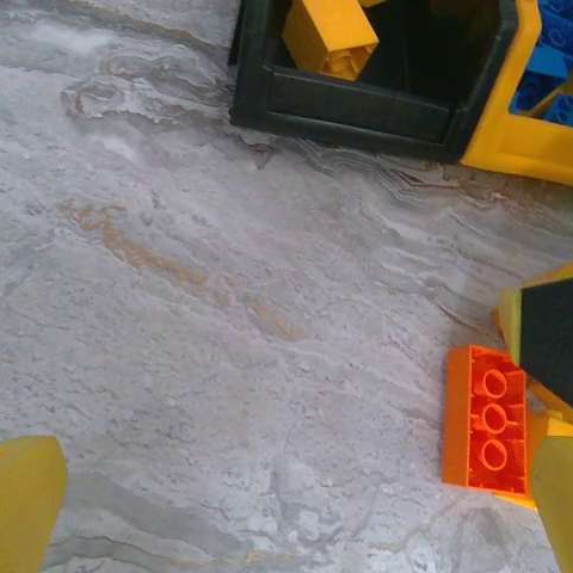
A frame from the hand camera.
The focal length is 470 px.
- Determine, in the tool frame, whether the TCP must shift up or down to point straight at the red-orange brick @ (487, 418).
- Shift down.
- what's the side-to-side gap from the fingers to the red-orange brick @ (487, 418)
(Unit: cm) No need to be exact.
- Approximately 9 centimeters right.
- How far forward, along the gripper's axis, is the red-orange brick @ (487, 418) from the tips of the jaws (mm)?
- 104 millimeters ahead.
